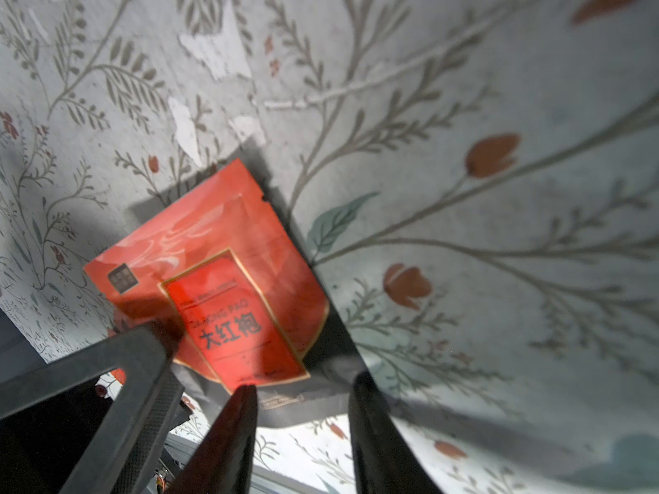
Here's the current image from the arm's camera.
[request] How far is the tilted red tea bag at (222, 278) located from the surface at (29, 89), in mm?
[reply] 120 mm
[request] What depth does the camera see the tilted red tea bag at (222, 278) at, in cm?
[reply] 8.4 cm
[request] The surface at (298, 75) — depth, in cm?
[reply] 5.9 cm
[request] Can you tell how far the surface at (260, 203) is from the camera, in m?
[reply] 0.074 m
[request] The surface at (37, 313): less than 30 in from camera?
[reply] yes
